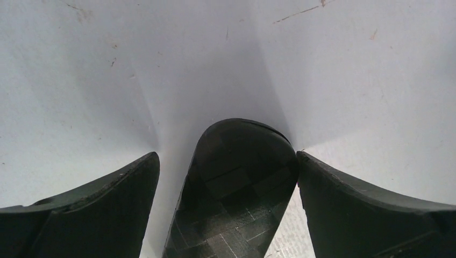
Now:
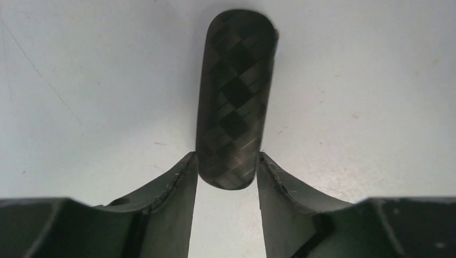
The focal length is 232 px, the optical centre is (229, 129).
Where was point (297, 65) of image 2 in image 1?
hidden
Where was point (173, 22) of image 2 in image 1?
[140, 104]
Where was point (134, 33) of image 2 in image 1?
[70, 105]
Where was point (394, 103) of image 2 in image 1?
hidden
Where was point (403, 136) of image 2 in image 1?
out of view
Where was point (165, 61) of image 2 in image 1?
[122, 153]
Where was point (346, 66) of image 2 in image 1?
hidden
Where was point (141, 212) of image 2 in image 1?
on the gripper
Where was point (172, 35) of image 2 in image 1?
[137, 121]
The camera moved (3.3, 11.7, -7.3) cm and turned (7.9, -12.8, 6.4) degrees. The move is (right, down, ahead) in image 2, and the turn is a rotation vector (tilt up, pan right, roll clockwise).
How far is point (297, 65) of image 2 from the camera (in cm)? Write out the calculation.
In image 1: hidden, so can't triangulate
Depth ≈ 21.5 cm
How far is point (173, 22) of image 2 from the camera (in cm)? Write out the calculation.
In image 1: (140, 104)
Lens distortion: small
With the camera's turn undone = (140, 104) rotated by (-7.9, 12.8, -6.4) degrees = (195, 143)
Parallax in y = 143 - 22 = 121 px
Pixels from centre = 143 - 129 = 14 px
Depth = (focal length × move down - pixels from centre × move ahead) / parallax = (232 × 11.7 - 14 × (-7.3)) / 121 = (2714.4 - (-102.2)) / 121 = 2816.6 / 121 = 23.3 cm
